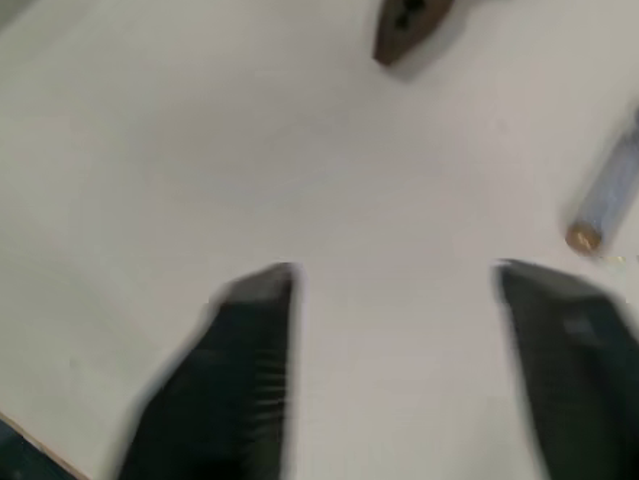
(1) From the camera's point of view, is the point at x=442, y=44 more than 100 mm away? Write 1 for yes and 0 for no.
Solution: 1
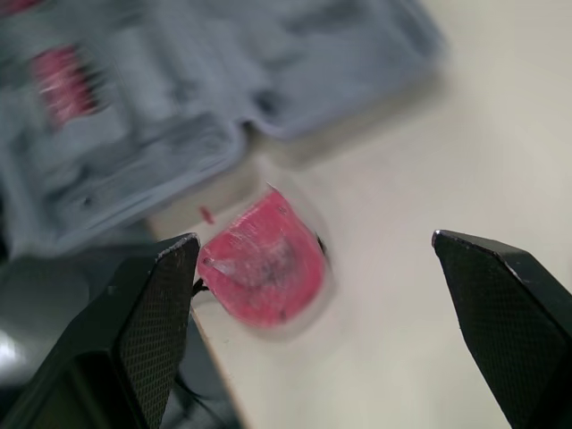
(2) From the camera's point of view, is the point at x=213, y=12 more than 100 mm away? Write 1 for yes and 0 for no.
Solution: 1
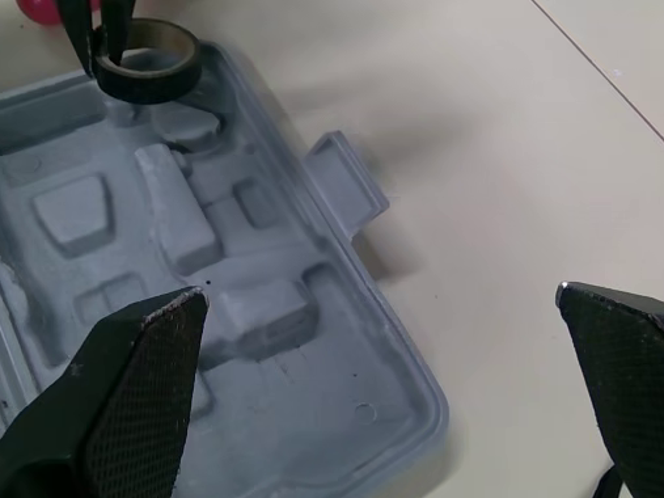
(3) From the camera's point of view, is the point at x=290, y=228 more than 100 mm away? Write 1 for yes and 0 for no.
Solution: 1
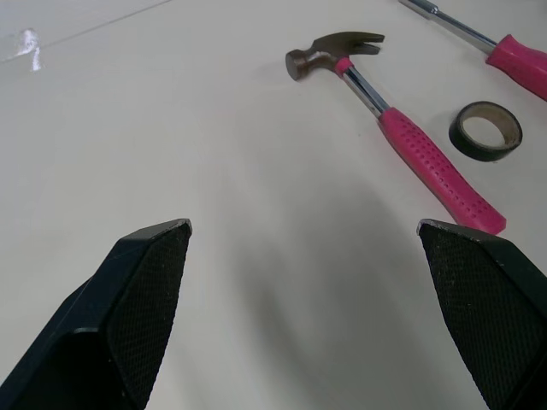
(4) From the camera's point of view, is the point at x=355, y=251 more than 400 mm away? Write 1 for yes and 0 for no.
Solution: 0
